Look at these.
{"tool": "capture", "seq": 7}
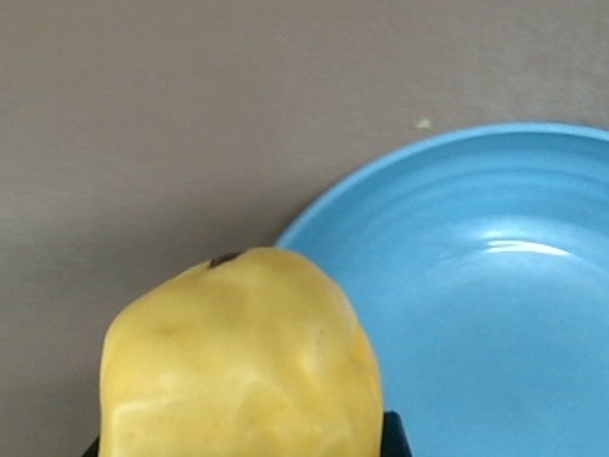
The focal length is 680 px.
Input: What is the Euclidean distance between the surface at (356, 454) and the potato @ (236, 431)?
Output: I'd say 24 millimetres.
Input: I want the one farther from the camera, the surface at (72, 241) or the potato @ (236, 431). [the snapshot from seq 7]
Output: The surface at (72, 241) sits farther back.
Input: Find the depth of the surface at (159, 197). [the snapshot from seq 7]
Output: Maybe 251 millimetres.
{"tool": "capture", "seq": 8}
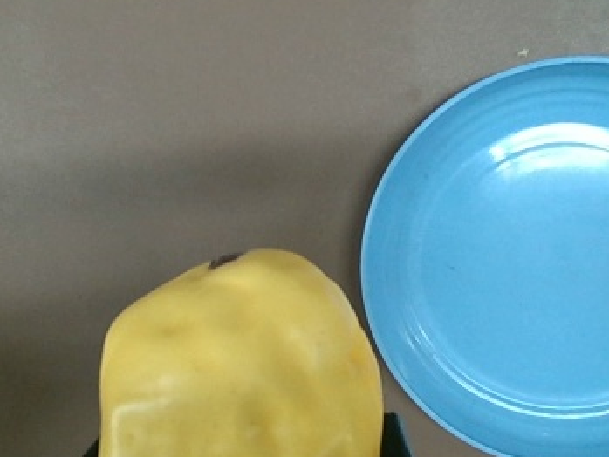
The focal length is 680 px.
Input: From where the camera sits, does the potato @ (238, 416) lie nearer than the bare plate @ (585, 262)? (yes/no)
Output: yes
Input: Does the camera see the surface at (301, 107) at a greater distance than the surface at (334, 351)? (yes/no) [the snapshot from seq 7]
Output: yes
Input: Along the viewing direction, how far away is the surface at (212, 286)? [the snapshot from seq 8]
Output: 139 millimetres.
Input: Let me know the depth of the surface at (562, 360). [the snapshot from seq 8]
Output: Maybe 337 millimetres.
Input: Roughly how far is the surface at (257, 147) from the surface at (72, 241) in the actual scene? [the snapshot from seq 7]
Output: That's roughly 81 millimetres.
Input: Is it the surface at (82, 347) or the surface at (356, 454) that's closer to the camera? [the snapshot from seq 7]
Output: Pretty sure it's the surface at (356, 454).
